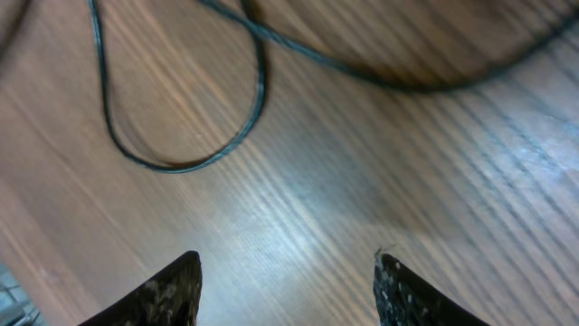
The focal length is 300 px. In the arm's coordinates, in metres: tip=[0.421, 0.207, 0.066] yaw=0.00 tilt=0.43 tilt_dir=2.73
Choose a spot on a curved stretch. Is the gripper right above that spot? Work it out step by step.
Curved stretch: at (262, 33)
Spot straight below the gripper: (340, 192)
Offset right in the image ≈ -0.045 m
Offset up in the image ≈ 0.081 m
Image right, in the arm's axes = (cos(yaw), sin(yaw)) = (cos(0.00), sin(0.00)) = (1.000, 0.000)
Image up, in the arm's axes = (-sin(yaw), cos(yaw)) = (0.000, 1.000)
Move = offset right * image right + offset up * image up = -0.045 * (1.000, 0.000) + 0.081 * (0.000, 1.000) = (-0.045, 0.081) m
Goal = tip + move = (0.421, 0.207) + (-0.045, 0.081) = (0.376, 0.288) m
Length of the move = sqrt((-0.045)^2 + 0.081^2) = 0.093 m
Lined up (within 0.02 m)? 0.093 >= 0.02, so no
